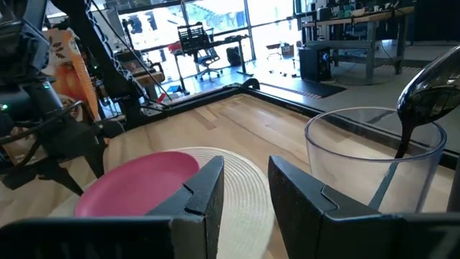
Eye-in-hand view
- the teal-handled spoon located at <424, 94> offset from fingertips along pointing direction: 7 centimeters
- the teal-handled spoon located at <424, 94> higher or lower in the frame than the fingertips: higher
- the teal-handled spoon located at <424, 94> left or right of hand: right
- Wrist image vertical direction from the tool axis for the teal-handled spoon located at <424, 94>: up
